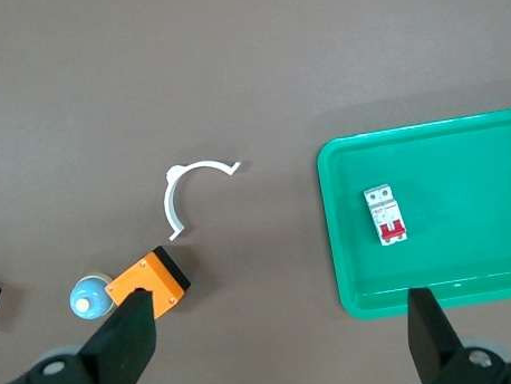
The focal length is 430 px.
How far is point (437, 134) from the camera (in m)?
0.615
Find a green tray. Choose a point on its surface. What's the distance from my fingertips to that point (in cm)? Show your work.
Where the fingertips would meet: at (280, 297), depth: about 16.4 cm
Green tray: at (476, 182), depth: about 62.4 cm
Ahead = object depth - fingertip depth = 62.4 - 16.4 = 46.0 cm
Right of the fingertips: about 25.3 cm
Down from the fingertips: about 0.2 cm
Straight-line distance = sqrt(ahead^2 + right^2 + down^2) = sqrt(46.0^2 + 25.3^2 + 0.2^2) = 52.5 cm
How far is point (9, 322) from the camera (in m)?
0.669
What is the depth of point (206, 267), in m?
0.650
